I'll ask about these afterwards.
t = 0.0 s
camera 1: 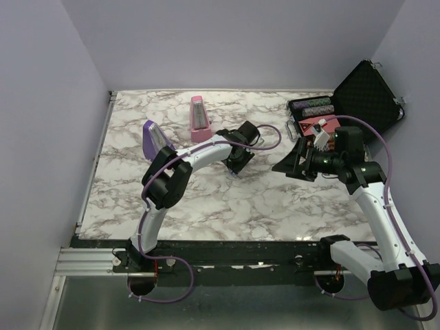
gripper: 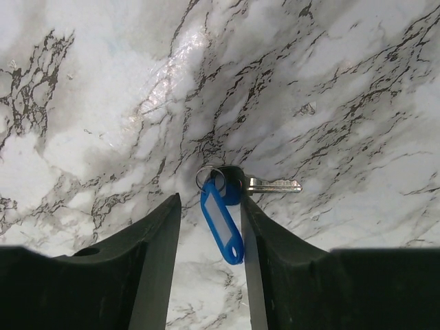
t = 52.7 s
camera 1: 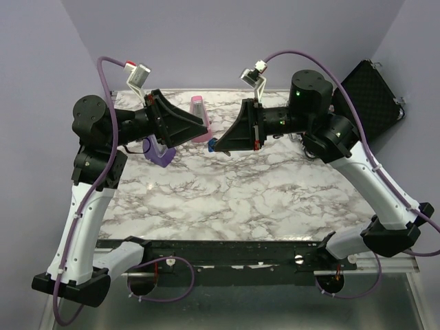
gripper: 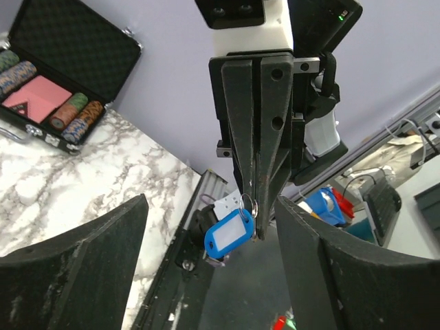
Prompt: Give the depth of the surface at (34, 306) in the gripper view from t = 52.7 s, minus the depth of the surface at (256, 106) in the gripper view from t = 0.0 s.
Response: -0.073 m

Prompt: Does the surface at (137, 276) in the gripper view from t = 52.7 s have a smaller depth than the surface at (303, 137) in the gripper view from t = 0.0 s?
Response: no

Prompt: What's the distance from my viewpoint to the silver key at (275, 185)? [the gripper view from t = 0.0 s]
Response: 0.157 m

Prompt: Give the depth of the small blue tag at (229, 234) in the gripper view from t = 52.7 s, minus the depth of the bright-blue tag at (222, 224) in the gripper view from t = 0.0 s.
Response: 0.042 m

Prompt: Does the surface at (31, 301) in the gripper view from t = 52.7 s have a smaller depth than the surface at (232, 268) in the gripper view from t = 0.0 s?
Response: yes

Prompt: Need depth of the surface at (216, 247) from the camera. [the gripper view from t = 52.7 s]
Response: 0.184 m

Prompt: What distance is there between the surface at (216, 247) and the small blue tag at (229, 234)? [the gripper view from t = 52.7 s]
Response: 0.012 m

